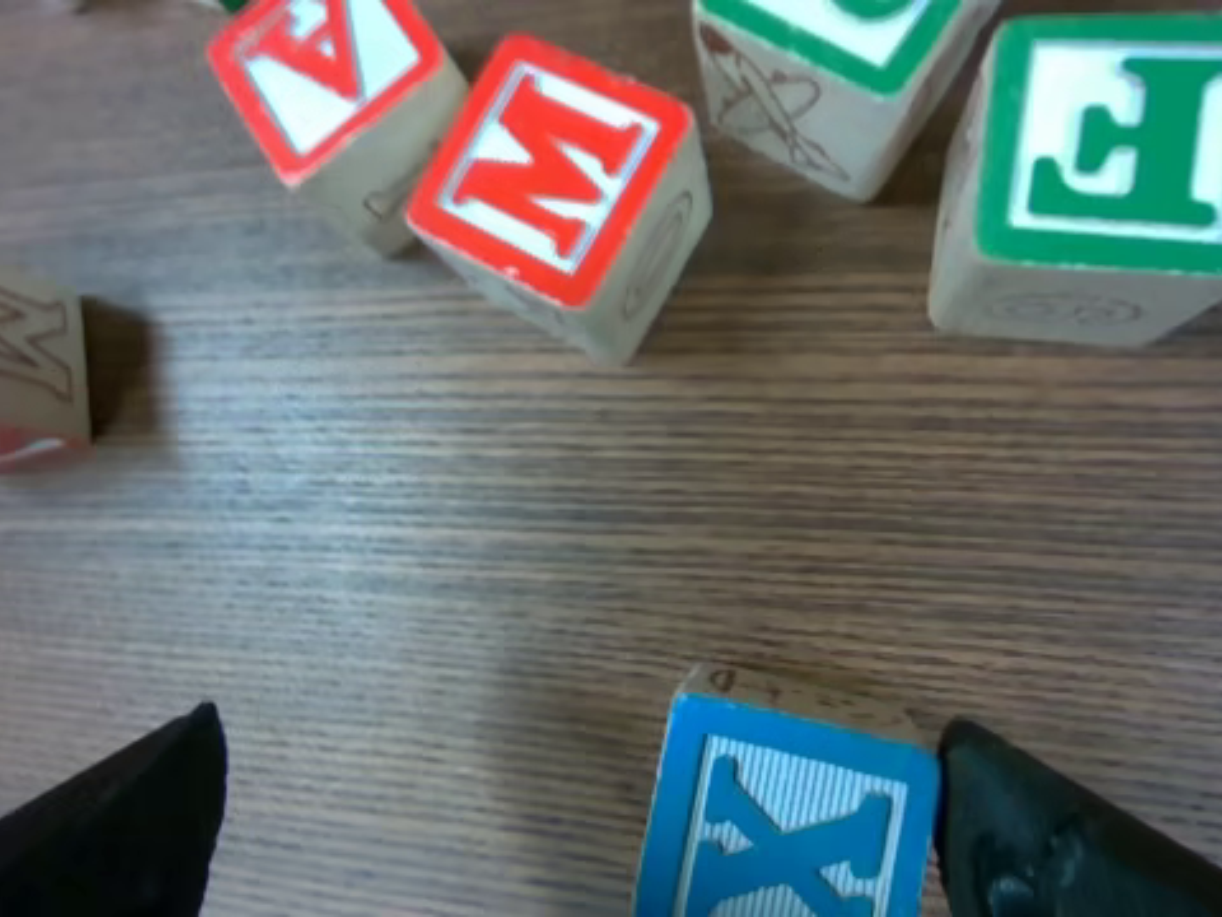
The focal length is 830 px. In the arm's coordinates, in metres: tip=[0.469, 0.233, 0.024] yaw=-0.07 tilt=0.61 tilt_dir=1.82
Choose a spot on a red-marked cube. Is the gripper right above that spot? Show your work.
Red-marked cube: at (561, 205)
Where the gripper would land: (623, 715)
Gap right in the picture ≈ -0.003 m
Gap up in the picture ≈ 0.069 m
Picture right, in the arm's axes = (cos(yaw), sin(yaw)) = (cos(-0.07), sin(-0.07)) = (0.998, -0.070)
Picture up, in the arm's axes = (-sin(yaw), cos(yaw)) = (0.070, 0.998)
Move = gap right * picture right + gap up * picture up = -0.003 * (0.998, -0.070) + 0.069 * (0.070, 0.998) = (0.002, 0.069) m
Goal = tip + move = (0.469, 0.233) + (0.002, 0.069) = (0.471, 0.302) m
Distance to move = sqrt(0.002^2 + 0.069^2) = 0.069 m
Lined up (within 0.02 m)? 0.069 >= 0.02, so no
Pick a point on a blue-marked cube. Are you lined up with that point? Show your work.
Blue-marked cube: at (793, 818)
Where the gripper would land: (623, 715)
Gap right in the picture ≈ 0.024 m
Gap up in the picture ≈ -0.005 m
Picture right, in the arm's axes = (cos(yaw), sin(yaw)) = (cos(-0.07), sin(-0.07)) = (0.998, -0.070)
Picture up, in the arm's axes = (-sin(yaw), cos(yaw)) = (0.070, 0.998)
Move = gap right * picture right + gap up * picture up = 0.024 * (0.998, -0.070) + (-0.005) * (0.070, 0.998) = (0.024, -0.007) m
Goal = tip + move = (0.469, 0.233) + (0.024, -0.007) = (0.493, 0.226) m
Distance to move = sqrt(0.024^2 + (-0.007)^2) = 0.025 m
Lined up (within 0.02 m)? 0.025 >= 0.02, so no
